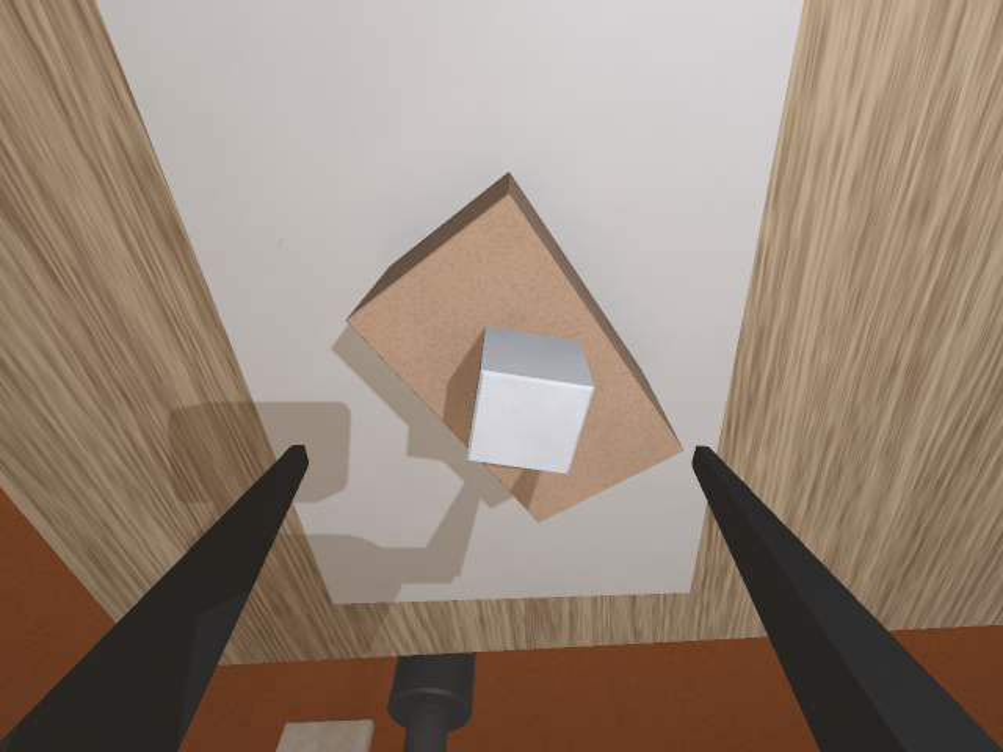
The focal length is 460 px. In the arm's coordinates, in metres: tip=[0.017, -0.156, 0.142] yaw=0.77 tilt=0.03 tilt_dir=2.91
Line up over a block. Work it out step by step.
Block: pixel (528, 401)
Where the gripper would land: (504, 322)
Offset right in the picture ≈ 0.010 m
Offset up in the picture ≈ -0.014 m
Picture right, in the arm's axes = (cos(yaw), sin(yaw)) = (cos(0.77), sin(0.77)) = (0.718, 0.696)
Picture up, in the arm's axes = (-sin(yaw), cos(yaw)) = (-0.696, 0.718)
Move = offset right × picture right + offset up × picture up = 0.010 × (0.718, 0.696) + (-0.014) × (-0.696, 0.718) = (0.017, -0.003) m
Goal = tip + move = (0.017, -0.156) + (0.017, -0.003) = (0.034, -0.159) m
Length of the move = √(0.017² + (-0.003)²) = 0.017 m
Lined up already (within 0.02 m)? 0.017 < 0.02, so yes
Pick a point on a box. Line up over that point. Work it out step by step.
Box: pixel (519, 298)
Where the gripper would land: (504, 322)
Offset right in the picture ≈ 0.006 m
Offset up in the picture ≈ 0.011 m
Picture right, in the arm's axes = (cos(yaw), sin(yaw)) = (cos(0.77), sin(0.77)) = (0.718, 0.696)
Picture up, in the arm's axes = (-sin(yaw), cos(yaw)) = (-0.696, 0.718)
Move = offset right × picture right + offset up × picture up = 0.006 × (0.718, 0.696) + 0.011 × (-0.696, 0.718) = (-0.003, 0.012) m
Goal = tip + move = (0.017, -0.156) + (-0.003, 0.012) = (0.014, -0.144) m
Length of the move = √((-0.003)² + 0.012²) = 0.012 m
Lined up already (within 0.02 m)? 0.012 < 0.02, so yes
